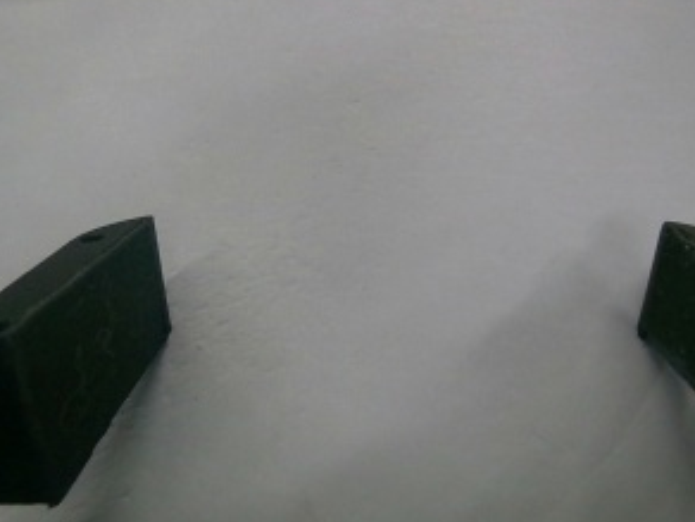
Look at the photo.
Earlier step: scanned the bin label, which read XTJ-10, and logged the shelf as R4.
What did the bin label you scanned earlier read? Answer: XTJ-10
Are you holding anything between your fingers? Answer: No, nothing.
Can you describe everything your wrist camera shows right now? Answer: Two dark gripper fingers reach in from the left and right edges of the view. Between them is a plain, pale grey-white surface with soft shadows and slight texture. No separate object can be seen on it.
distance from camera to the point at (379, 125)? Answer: 11.8 cm
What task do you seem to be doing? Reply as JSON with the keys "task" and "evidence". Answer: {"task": "unclear", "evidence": "only open gripper fingers and a plain pale surface are visible"}
